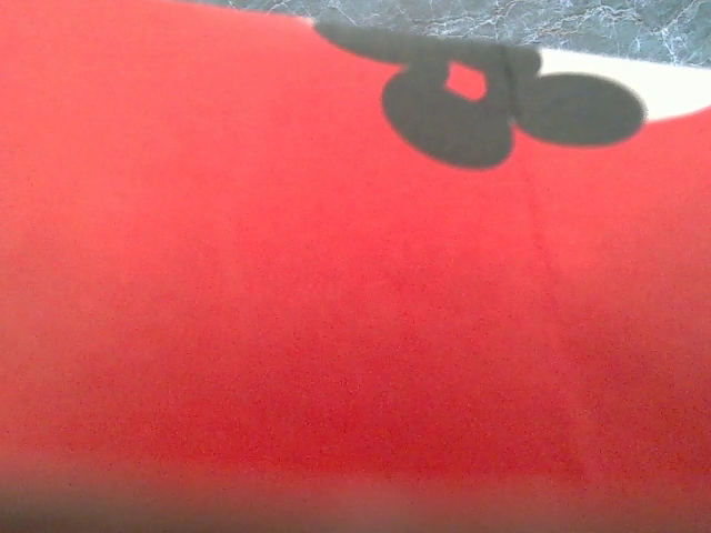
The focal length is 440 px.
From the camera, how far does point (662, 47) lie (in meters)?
0.222

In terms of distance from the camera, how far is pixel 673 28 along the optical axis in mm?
221

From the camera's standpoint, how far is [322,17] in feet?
0.718

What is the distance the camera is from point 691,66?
223mm

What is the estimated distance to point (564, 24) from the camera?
22.0 cm

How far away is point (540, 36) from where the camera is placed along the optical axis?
0.724ft
